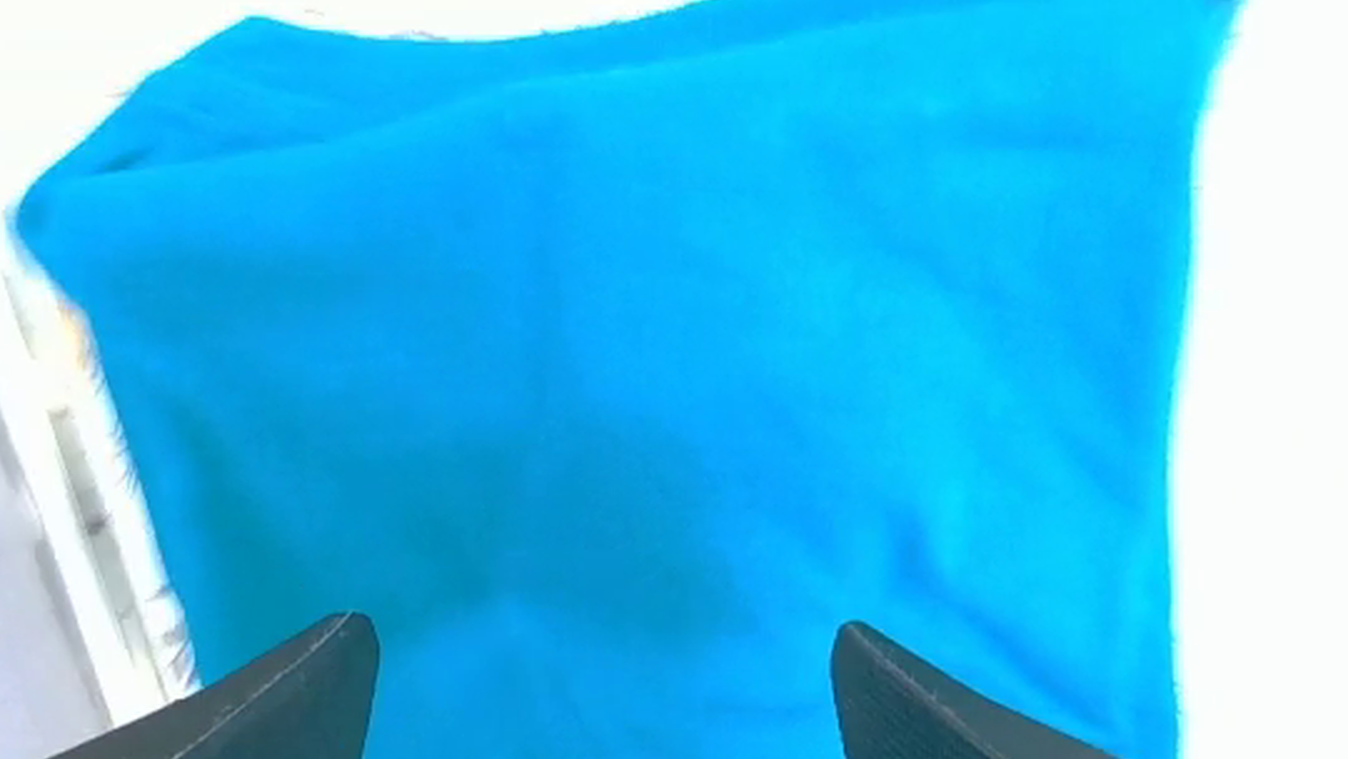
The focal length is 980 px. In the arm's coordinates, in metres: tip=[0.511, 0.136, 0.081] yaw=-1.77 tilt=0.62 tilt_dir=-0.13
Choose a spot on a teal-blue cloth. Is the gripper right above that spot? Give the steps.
Teal-blue cloth: pixel (620, 358)
Where the gripper would land: (608, 555)
Offset right in the image ≈ 0.002 m
Offset up in the image ≈ 0.037 m
Image right, in the arm's axes = (cos(yaw), sin(yaw)) = (cos(-1.77), sin(-1.77)) = (-0.198, -0.980)
Image up, in the arm's axes = (-sin(yaw), cos(yaw)) = (0.980, -0.198)
Move = offset right × image right + offset up × image up = 0.002 × (-0.198, -0.980) + 0.037 × (0.980, -0.198) = (0.036, -0.009) m
Goal = tip + move = (0.511, 0.136) + (0.036, -0.009) = (0.547, 0.127) m
Length of the move = √(0.036² + (-0.009)²) = 0.037 m
Lined up (within 0.02 m)? 0.037 ≥ 0.02, so no
